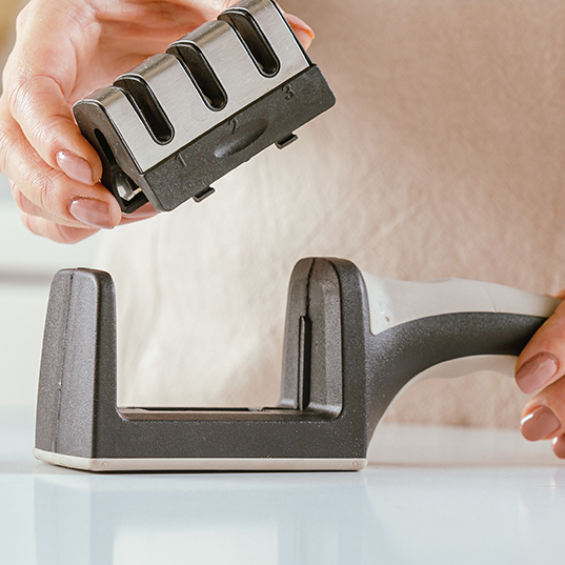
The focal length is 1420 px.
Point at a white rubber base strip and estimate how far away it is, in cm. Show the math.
Position in the image: (201, 463)
Edges: (34, 453), (365, 466)
Span in pixels = √((365 - 34)² + (466 - 453)²) = 331 px
Actual span ≈ 9.0 cm
Depth = focal length × actual span / span in pixels = 1420 × 9.0 / 331 = 38.6 cm
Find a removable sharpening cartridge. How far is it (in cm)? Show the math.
Position in the image: (202, 106)
Edges: (103, 167), (301, 47)
Span in pixels = √((301 - 103)² + (167 - 47)²) = 232 px
Actual span ≈ 6.2 cm
Depth = focal length × actual span / span in pixels = 1420 × 6.2 / 232 = 37.9 cm
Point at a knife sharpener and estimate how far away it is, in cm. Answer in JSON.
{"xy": [318, 374], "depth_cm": 41.4}
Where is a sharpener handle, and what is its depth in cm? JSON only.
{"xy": [462, 319], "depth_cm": 43.6}
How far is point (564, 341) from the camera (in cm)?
44.2
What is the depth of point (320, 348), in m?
0.414
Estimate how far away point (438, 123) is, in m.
0.598
